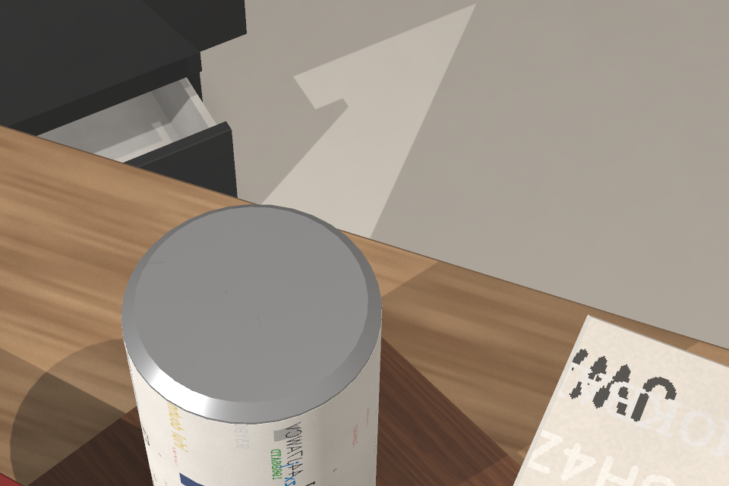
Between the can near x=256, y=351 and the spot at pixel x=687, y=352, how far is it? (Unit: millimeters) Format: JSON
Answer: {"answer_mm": 210}
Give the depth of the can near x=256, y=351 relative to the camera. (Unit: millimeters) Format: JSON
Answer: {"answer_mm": 452}
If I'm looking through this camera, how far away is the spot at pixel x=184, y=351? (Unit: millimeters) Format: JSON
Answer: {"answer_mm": 452}
